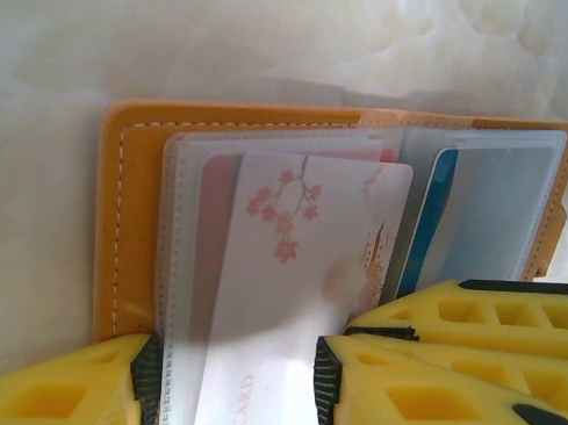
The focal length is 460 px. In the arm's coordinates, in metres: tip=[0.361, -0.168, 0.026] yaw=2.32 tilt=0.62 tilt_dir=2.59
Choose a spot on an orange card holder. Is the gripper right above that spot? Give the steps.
Orange card holder: pixel (129, 222)
Spot straight below the gripper: (232, 352)
Gap right in the picture ≈ -0.018 m
Gap up in the picture ≈ 0.030 m
Picture right, in the arm's axes = (cos(yaw), sin(yaw)) = (cos(2.32), sin(2.32)) = (-0.681, 0.732)
Picture up, in the arm's axes = (-sin(yaw), cos(yaw)) = (-0.732, -0.681)
Move = gap right · picture right + gap up · picture up = -0.018 · (-0.681, 0.732) + 0.030 · (-0.732, -0.681) = (-0.010, -0.034) m
Goal = tip + move = (0.361, -0.168) + (-0.010, -0.034) = (0.351, -0.202) m
Distance to move = √((-0.010)² + (-0.034)²) = 0.035 m
Lined up (within 0.02 m)? 0.035 ≥ 0.02, so no
